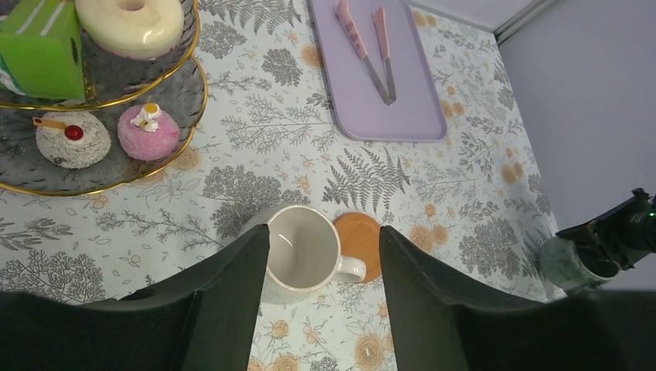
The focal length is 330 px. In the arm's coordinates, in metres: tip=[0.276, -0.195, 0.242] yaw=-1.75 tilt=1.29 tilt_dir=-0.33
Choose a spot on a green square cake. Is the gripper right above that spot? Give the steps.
Green square cake: pixel (39, 28)
Where the gripper would land: (223, 281)
Offset right in the image ≈ -0.150 m
Offset up in the image ≈ 0.119 m
Image right, in the arm's axes = (cos(yaw), sin(yaw)) = (cos(-1.75), sin(-1.75)) = (-0.178, -0.984)
Image up, in the arm's axes = (-sin(yaw), cos(yaw)) = (0.984, -0.178)
Move = offset right · image right + offset up · image up = -0.150 · (-0.178, -0.984) + 0.119 · (0.984, -0.178) = (0.144, 0.126) m
New position = tip + move = (0.276, -0.195) + (0.144, 0.126) = (0.420, -0.069) m
Distance to move = √(0.144² + 0.126²) = 0.191 m
Lined up (within 0.02 m)? 0.191 ≥ 0.02, so no
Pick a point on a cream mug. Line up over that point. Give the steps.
Cream mug: pixel (306, 262)
Where the gripper would land: (223, 281)
Offset right in the image ≈ 0.077 m
Offset up in the image ≈ 0.021 m
Image right, in the arm's axes = (cos(yaw), sin(yaw)) = (cos(-1.75), sin(-1.75)) = (-0.178, -0.984)
Image up, in the arm's axes = (-sin(yaw), cos(yaw)) = (0.984, -0.178)
Move = offset right · image right + offset up · image up = 0.077 · (-0.178, -0.984) + 0.021 · (0.984, -0.178) = (0.007, -0.080) m
New position = tip + move = (0.276, -0.195) + (0.007, -0.080) = (0.283, -0.275) m
Distance to move = √(0.007² + (-0.080)²) = 0.080 m
Lined up before moving (within 0.02 m)? 0.080 ≥ 0.02, so no
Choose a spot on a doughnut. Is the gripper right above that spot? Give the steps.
Doughnut: pixel (133, 27)
Where the gripper would land: (223, 281)
Offset right in the image ≈ -0.108 m
Offset up in the image ≈ 0.150 m
Image right, in the arm's axes = (cos(yaw), sin(yaw)) = (cos(-1.75), sin(-1.75)) = (-0.178, -0.984)
Image up, in the arm's axes = (-sin(yaw), cos(yaw)) = (0.984, -0.178)
Move = offset right · image right + offset up · image up = -0.108 · (-0.178, -0.984) + 0.150 · (0.984, -0.178) = (0.167, 0.080) m
New position = tip + move = (0.276, -0.195) + (0.167, 0.080) = (0.443, -0.115) m
Distance to move = √(0.167² + 0.080²) = 0.185 m
Lined up (within 0.02 m)? 0.185 ≥ 0.02, so no
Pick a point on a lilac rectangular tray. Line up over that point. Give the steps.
Lilac rectangular tray: pixel (406, 121)
Where the gripper would land: (223, 281)
Offset right in the image ≈ 0.258 m
Offset up in the image ≈ 0.266 m
Image right, in the arm's axes = (cos(yaw), sin(yaw)) = (cos(-1.75), sin(-1.75)) = (-0.178, -0.984)
Image up, in the arm's axes = (-sin(yaw), cos(yaw)) = (0.984, -0.178)
Move = offset right · image right + offset up · image up = 0.258 · (-0.178, -0.984) + 0.266 · (0.984, -0.178) = (0.216, -0.301) m
New position = tip + move = (0.276, -0.195) + (0.216, -0.301) = (0.492, -0.496) m
Distance to move = √(0.216² + (-0.301)²) = 0.370 m
Lined up before moving (within 0.02 m)? 0.370 ≥ 0.02, so no
